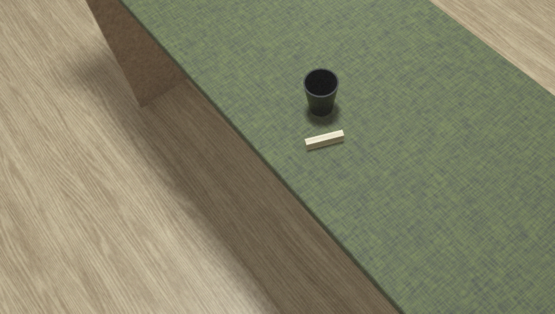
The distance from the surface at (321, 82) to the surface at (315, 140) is 11.9 cm.
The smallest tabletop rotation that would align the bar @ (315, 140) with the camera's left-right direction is 14 deg.
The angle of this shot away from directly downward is 29 deg.
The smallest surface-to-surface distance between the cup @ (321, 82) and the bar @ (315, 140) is 4.8 cm.
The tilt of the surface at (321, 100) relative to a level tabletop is 84 deg.
